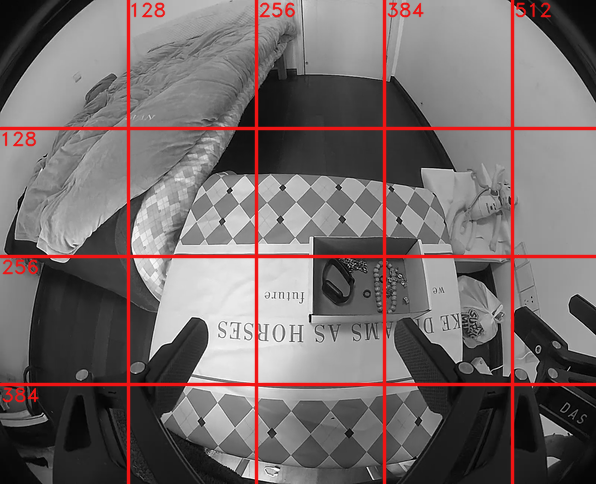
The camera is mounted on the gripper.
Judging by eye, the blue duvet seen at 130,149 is 38 centimeters from the camera.
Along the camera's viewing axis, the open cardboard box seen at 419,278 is 33 centimeters out.
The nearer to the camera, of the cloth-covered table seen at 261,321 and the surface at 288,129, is the cloth-covered table seen at 261,321.
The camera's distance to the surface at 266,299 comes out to 38 centimeters.
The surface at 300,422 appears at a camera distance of 28 centimeters.
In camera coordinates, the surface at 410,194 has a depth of 47 centimeters.
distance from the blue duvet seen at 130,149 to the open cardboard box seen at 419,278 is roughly 64 centimeters
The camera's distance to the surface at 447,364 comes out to 7 centimeters.
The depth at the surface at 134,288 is 48 centimeters.
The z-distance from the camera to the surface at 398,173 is 111 centimeters.
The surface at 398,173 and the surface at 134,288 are 127 centimeters apart.
